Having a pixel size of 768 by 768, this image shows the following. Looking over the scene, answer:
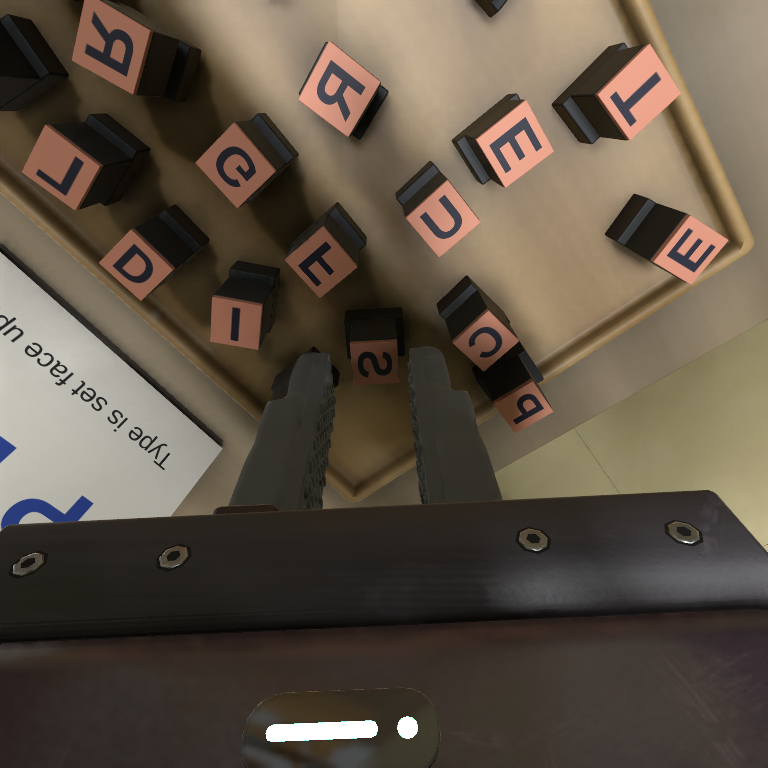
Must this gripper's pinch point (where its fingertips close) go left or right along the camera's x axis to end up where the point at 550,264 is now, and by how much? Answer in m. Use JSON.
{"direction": "right", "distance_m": 0.066}

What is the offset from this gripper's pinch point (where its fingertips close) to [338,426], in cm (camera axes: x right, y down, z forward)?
(-1.6, 2.1, 5.5)

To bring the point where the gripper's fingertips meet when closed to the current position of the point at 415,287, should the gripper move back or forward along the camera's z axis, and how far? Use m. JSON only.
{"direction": "forward", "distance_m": 0.025}

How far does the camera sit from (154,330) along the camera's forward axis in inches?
7.93

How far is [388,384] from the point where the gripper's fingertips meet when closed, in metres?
0.05

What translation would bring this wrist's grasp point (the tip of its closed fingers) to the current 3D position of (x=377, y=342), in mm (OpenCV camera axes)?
(2, -11, 1)

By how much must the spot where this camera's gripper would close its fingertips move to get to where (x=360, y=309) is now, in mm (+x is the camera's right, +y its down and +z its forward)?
(-5, -26, 28)

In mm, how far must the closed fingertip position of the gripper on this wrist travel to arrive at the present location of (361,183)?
67

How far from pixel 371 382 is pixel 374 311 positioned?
3.2 cm

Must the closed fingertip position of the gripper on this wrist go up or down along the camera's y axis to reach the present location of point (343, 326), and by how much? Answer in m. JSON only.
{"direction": "up", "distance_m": 0.020}

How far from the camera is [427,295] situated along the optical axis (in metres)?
0.19

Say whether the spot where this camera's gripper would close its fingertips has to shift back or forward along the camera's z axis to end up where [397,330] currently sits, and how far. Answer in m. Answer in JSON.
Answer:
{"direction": "forward", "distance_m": 0.021}

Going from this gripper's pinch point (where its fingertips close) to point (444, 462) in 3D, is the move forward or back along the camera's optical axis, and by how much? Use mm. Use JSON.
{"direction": "back", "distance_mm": 59}

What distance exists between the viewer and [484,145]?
0.448 feet

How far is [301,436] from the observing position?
0.12m

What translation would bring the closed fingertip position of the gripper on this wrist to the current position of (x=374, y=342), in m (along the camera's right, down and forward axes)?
(0.001, -0.011, 0.001)

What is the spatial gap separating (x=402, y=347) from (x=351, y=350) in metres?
0.03

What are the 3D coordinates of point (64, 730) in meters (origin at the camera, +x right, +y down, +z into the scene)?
(-0.032, 0.035, 0.050)

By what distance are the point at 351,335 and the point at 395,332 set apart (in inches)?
0.59

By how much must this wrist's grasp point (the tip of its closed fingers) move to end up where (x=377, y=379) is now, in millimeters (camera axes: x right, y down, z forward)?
(2, 1, 8)
